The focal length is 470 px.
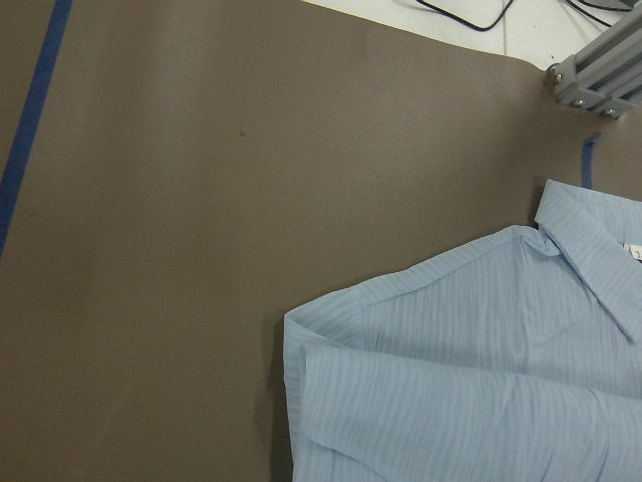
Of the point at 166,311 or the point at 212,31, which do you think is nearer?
the point at 166,311

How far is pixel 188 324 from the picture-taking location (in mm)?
265

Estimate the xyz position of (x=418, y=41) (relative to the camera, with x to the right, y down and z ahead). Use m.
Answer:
(0.076, -0.159, 0.366)

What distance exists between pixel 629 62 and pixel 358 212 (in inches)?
9.12

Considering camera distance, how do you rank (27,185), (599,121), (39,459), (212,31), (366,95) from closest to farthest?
1. (39,459)
2. (27,185)
3. (212,31)
4. (366,95)
5. (599,121)

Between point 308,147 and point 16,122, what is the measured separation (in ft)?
0.567

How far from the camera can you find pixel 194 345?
263 mm

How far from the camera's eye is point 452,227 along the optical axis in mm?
333

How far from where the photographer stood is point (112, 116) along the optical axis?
28.3 cm

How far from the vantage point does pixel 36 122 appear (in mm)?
269

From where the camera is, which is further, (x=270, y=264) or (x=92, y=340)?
(x=270, y=264)

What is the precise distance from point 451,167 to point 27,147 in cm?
27.6

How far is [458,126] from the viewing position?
0.357m

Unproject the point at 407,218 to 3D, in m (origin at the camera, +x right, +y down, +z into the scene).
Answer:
(0.060, -0.018, 0.324)

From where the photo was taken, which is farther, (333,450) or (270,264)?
(270,264)

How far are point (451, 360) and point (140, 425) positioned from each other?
7.55 inches

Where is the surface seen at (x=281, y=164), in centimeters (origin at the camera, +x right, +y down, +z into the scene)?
(-2.6, -5.2, 30.7)

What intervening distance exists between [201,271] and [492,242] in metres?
0.205

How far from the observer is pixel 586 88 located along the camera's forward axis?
1.213 ft

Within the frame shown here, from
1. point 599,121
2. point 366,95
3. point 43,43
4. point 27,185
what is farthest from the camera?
point 599,121

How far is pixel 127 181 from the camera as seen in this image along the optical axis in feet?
0.904

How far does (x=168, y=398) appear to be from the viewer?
0.253 m

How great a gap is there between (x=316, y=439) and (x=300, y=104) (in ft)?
0.700
